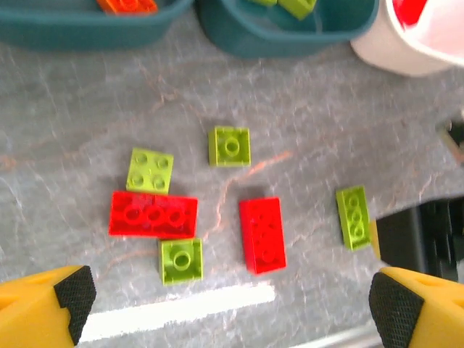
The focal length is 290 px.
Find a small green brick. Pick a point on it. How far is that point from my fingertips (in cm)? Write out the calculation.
Where the fingertips would meet: at (232, 280), depth: about 9.4 cm
Small green brick: at (150, 168), depth: about 21.8 cm
Ahead = object depth - fingertip depth = 21.8 - 9.4 = 12.4 cm
Right of the fingertips: about -6.1 cm
Down from the fingertips: about -3.9 cm
Straight-line distance = sqrt(ahead^2 + right^2 + down^2) = sqrt(12.4^2 + (-6.1)^2 + (-3.9)^2) = 14.4 cm
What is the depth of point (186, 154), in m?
0.249
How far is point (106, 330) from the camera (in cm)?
21.7
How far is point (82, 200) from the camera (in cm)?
21.6
